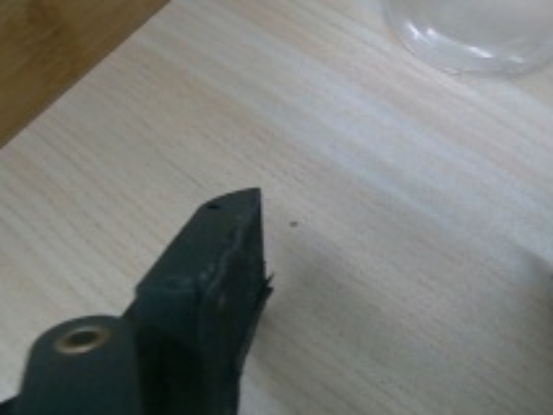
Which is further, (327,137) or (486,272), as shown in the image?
(327,137)

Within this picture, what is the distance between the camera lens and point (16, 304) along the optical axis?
0.123 m

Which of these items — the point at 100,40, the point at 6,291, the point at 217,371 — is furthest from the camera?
the point at 100,40

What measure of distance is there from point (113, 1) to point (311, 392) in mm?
102

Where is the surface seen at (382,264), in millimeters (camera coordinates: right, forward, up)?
(21, 112, -11)

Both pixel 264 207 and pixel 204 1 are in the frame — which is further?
pixel 204 1

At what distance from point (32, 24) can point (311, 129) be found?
6.4 centimetres

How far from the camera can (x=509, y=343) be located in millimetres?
99

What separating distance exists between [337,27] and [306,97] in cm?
2.3

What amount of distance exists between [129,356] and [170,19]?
0.111m

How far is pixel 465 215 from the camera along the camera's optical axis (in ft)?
0.370

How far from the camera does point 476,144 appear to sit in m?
0.120

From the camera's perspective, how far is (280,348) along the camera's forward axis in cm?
10.9

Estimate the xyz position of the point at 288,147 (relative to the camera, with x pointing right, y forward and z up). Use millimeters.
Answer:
(3, 128, 13)

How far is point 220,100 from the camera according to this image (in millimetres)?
137

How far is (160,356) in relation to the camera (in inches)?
2.70

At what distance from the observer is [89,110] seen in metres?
0.142

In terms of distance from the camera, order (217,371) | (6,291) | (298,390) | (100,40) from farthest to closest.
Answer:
1. (100,40)
2. (6,291)
3. (298,390)
4. (217,371)

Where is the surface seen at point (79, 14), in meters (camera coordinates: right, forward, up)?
(-0.044, 0.137, 0.044)

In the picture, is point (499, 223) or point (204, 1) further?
point (204, 1)

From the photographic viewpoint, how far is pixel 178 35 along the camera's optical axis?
0.149 metres

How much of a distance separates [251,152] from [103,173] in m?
0.034

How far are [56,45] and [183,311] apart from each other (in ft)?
0.308
